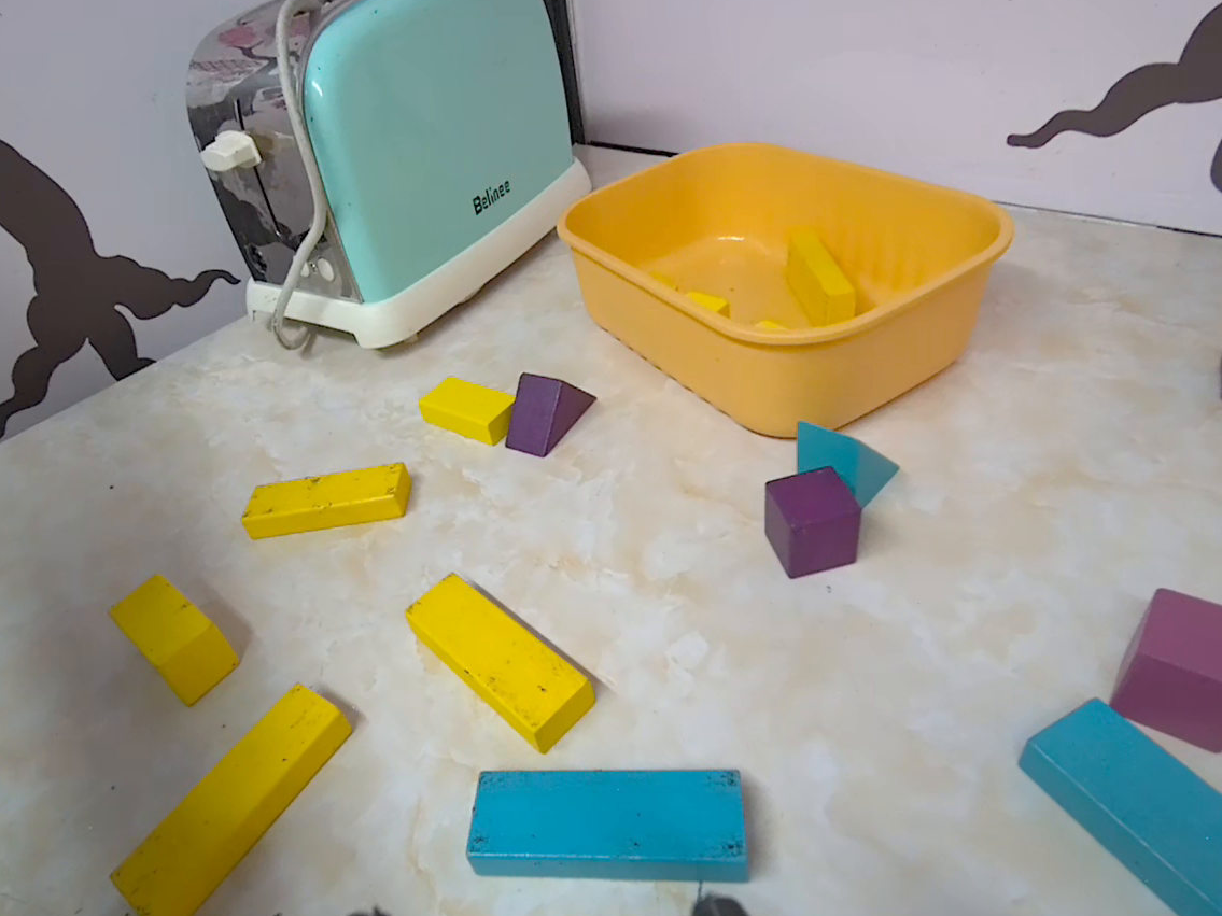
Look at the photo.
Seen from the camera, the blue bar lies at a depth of 23.8 cm.
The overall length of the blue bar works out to 9.1 cm.
